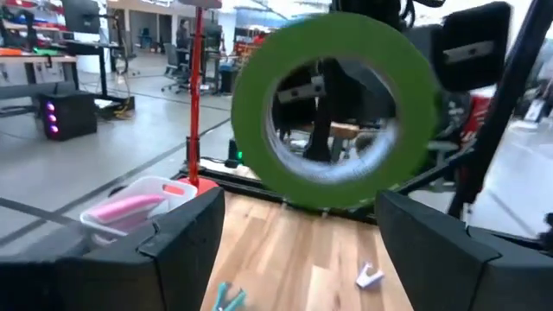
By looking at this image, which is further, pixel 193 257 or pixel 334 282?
pixel 334 282

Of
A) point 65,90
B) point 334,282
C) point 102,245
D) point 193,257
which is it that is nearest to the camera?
point 193,257

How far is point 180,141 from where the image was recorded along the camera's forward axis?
3487mm

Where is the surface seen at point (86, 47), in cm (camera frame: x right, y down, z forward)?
(-270.2, -155.3, 389.6)

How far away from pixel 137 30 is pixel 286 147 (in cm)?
662.0

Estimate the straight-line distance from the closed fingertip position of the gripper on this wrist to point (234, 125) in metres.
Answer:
0.078

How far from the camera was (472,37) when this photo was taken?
8.50 inches

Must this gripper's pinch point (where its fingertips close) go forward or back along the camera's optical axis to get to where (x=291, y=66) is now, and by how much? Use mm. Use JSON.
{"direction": "forward", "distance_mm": 45}

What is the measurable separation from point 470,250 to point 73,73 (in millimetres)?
4534

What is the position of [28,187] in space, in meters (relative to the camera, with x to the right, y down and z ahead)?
(-1.913, 0.227, 2.111)

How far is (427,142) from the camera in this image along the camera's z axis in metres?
0.166

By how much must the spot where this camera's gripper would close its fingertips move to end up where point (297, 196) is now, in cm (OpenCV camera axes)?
(0.2, 0.5, 6.9)

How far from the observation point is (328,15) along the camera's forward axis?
145 millimetres

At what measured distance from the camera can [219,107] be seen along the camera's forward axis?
493.1cm

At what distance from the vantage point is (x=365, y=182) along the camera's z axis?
0.175m

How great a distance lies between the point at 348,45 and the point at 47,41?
4896 millimetres

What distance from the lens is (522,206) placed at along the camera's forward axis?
2.621 metres

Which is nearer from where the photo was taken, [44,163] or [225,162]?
[225,162]

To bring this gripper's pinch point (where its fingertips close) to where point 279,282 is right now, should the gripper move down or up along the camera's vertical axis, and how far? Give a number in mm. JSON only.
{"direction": "down", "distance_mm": 209}

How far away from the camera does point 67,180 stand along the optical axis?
7.499 feet

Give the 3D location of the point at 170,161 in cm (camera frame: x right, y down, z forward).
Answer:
(-113.9, 3.1, 294.2)

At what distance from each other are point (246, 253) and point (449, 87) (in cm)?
47.0

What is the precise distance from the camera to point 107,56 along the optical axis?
432.6 centimetres

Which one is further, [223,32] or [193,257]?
[223,32]

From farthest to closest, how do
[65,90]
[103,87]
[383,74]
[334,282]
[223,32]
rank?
[223,32]
[103,87]
[65,90]
[334,282]
[383,74]

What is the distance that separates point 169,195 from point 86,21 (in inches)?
187.15

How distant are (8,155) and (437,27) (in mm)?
3472
